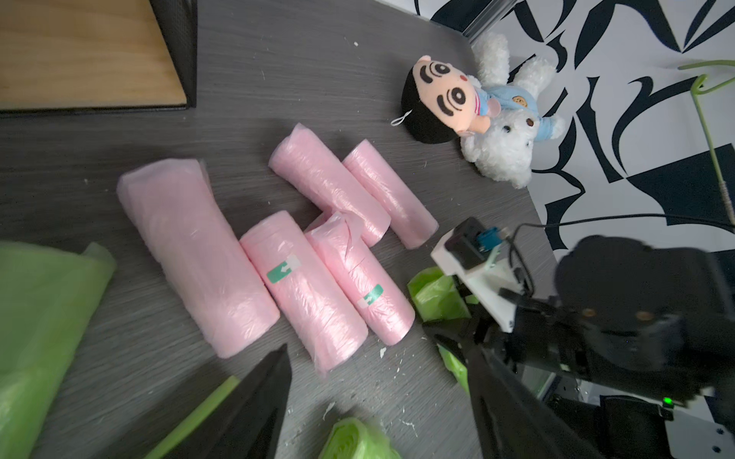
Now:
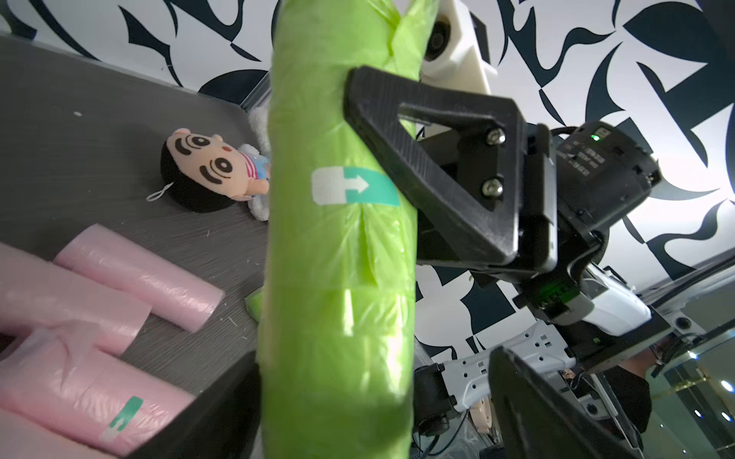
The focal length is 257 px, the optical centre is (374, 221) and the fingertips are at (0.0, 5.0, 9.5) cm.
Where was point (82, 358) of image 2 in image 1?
[355, 242]
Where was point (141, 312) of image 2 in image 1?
[385, 220]
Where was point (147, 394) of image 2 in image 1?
[385, 287]
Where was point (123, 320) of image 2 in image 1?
[375, 223]
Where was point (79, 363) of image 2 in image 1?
[354, 244]
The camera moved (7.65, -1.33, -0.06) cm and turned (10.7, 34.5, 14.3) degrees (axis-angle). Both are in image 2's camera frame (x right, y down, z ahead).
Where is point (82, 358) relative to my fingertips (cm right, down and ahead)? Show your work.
Match in image 1: (355, 242)
Lens distortion: small
With the camera's turn undone = (355, 242) rotated by (-10.7, -34.5, -14.3) degrees = (181, 335)
Parallax in x = 181 - 82 = 99 px
Pixels from centre = 181 - 374 = -193 px
Depth = (focal length * move right - pixels from centre * move ahead) / parallax = (257 * 7.65 - (-193) * (-0.06)) / 99 = (1966.05 - 11.58) / 99 = 1954.47 / 99 = 19.7 cm
Right of the camera ≈ -22.5 cm
Down from the camera ≈ 9.9 cm
Offset = (right, down, depth) - fingertips = (-22.5, 9.9, 19.7) - (0.0, 5.0, 9.5) = (-22.5, 4.9, 10.2) cm
Between the fingers? no
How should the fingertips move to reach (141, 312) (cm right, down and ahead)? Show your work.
Match in image 1: (385, 220)
Lens distortion: small
With the camera's turn undone = (385, 220) rotated by (-10.7, -34.5, -14.3) degrees = (219, 293)
Parallax in x = 219 - 141 = 78 px
Pixels from centre = 219 - 374 = -155 px
Depth = (focal length * move right - pixels from centre * move ahead) / parallax = (257 * 7.65 - (-155) * (-0.06)) / 78 = (1966.05 - 9.3) / 78 = 1956.75 / 78 = 25.1 cm
Right of the camera ≈ -22.8 cm
Down from the camera ≈ 8.4 cm
Offset = (right, down, depth) - fingertips = (-22.8, 8.4, 25.1) - (0.0, 5.0, 9.5) = (-22.8, 3.4, 15.6) cm
Between the fingers? no
